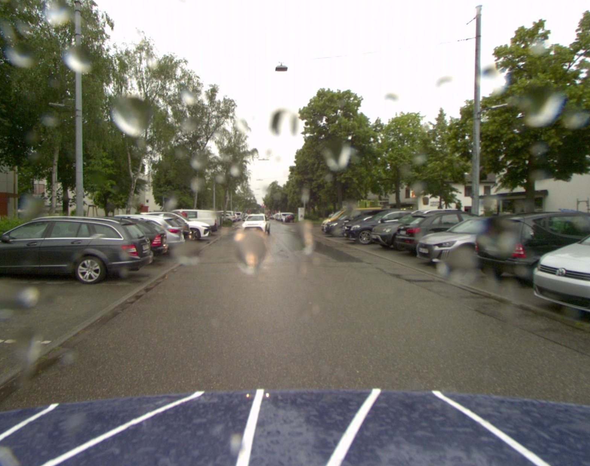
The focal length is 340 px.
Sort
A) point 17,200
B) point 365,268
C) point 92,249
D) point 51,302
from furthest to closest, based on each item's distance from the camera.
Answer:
point 17,200, point 365,268, point 92,249, point 51,302

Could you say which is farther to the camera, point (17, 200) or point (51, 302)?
point (17, 200)

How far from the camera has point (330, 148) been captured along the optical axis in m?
31.5

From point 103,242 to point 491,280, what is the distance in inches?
371

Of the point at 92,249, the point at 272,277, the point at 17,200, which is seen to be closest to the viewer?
the point at 92,249

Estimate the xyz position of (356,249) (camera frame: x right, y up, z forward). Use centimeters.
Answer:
(272, -76, 1616)

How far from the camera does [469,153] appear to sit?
20246 millimetres

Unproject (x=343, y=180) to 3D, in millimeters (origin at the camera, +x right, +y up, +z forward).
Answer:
(4061, 4631, 30716)

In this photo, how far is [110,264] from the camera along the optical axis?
7.06 metres

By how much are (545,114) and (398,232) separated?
11002mm

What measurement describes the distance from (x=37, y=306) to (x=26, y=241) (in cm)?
217

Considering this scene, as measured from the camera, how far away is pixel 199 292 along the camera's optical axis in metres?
7.39

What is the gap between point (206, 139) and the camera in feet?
112

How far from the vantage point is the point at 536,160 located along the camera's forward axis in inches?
769

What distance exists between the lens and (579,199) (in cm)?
2793

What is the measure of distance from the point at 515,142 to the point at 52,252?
761 inches

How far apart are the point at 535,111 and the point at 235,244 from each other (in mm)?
16199

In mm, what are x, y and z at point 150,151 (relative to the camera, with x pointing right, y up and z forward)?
(-14480, 8032, 32357)

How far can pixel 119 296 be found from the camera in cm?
683

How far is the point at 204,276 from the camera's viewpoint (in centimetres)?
911

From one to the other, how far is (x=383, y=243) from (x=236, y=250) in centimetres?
632

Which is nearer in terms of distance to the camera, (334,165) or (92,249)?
(92,249)
